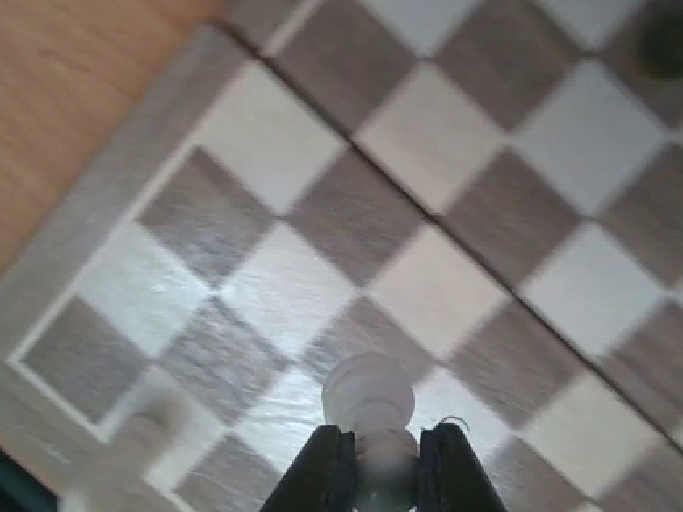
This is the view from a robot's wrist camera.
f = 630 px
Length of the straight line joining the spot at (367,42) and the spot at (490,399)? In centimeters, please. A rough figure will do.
10cm
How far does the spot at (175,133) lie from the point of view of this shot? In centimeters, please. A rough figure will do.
18cm
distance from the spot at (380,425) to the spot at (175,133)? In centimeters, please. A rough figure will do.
11cm
